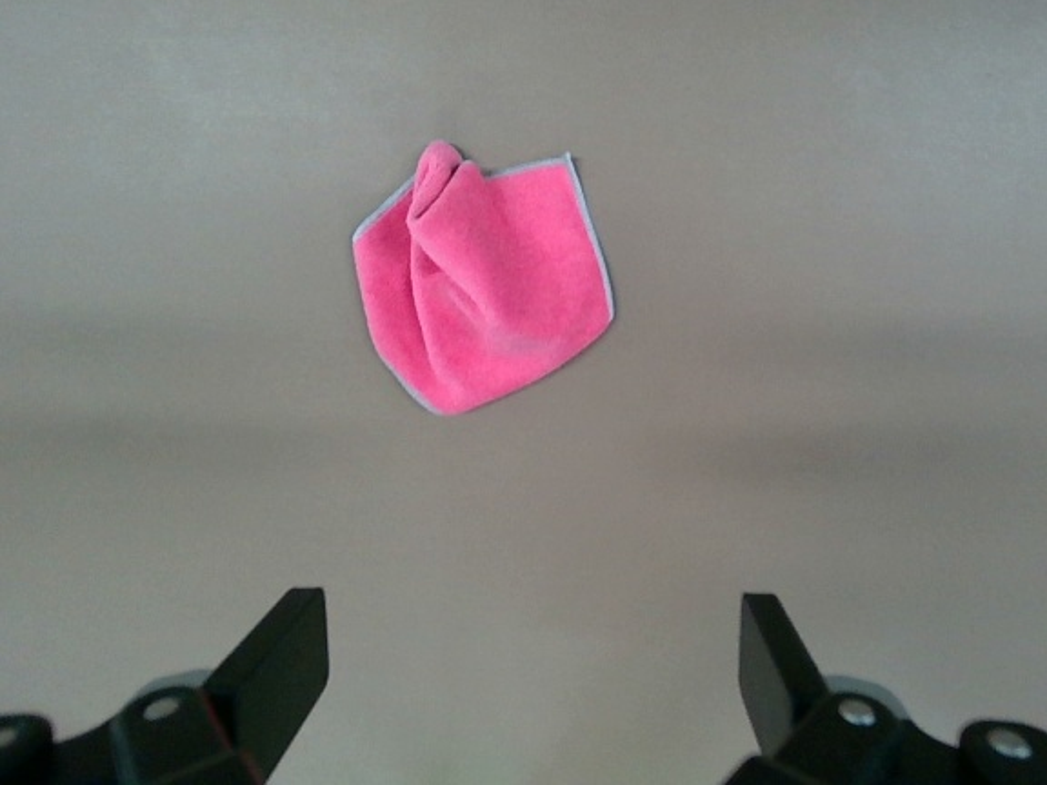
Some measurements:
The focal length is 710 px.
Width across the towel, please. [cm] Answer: Approx. 17.6 centimeters.
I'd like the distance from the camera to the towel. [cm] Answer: Approx. 46.7 centimeters.
